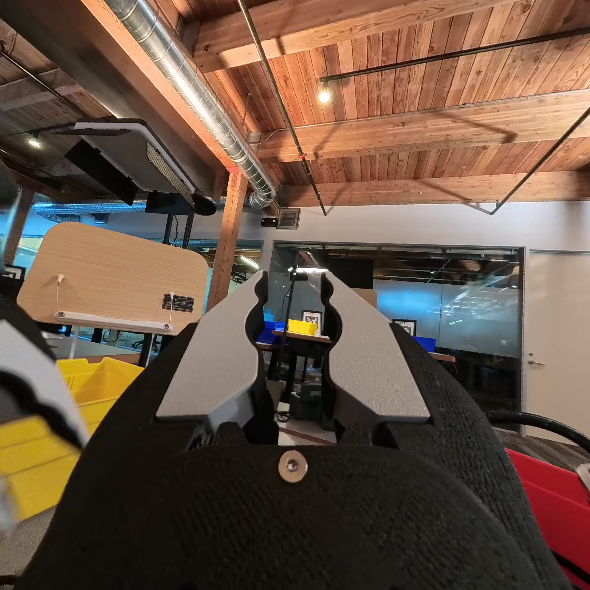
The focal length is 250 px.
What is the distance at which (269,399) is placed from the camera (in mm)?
462

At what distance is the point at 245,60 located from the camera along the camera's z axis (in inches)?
82.28

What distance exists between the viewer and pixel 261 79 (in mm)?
2619

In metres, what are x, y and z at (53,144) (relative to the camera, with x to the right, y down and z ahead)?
(-4.085, -2.543, 4.194)

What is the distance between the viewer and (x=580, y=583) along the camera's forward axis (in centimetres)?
22.2

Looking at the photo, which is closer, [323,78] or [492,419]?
[492,419]

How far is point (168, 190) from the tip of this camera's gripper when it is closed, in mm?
923

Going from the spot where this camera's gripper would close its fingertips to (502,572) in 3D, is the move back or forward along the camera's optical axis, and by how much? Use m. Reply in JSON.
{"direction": "back", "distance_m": 0.115}

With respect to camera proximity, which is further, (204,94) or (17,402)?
(204,94)

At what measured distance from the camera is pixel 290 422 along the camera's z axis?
0.55 metres

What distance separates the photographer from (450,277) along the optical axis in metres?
3.66

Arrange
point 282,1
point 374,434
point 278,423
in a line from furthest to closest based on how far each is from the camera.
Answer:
point 282,1, point 278,423, point 374,434

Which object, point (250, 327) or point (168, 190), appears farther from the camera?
point (168, 190)

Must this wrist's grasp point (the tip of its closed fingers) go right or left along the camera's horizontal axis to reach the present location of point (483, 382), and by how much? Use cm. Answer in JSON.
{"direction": "right", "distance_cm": 253.4}

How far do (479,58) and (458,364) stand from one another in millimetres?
3359

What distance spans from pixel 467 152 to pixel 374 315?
4204 millimetres

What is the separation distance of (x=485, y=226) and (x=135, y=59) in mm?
4390

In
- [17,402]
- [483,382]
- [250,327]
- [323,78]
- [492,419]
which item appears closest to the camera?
[250,327]

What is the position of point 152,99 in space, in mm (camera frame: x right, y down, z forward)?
(-1305, -1788, 2263)

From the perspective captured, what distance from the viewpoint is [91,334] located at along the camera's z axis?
3.65 meters

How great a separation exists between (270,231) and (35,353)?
4.56 m

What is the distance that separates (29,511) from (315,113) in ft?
11.93

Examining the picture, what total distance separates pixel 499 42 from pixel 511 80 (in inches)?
16.67

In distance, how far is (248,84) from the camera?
2.70m

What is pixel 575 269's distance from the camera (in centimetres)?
319.4

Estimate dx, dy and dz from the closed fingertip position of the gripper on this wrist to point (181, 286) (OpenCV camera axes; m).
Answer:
(-0.294, -0.009, 0.489)

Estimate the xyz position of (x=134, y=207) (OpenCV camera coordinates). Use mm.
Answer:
(-2862, -1556, 4421)
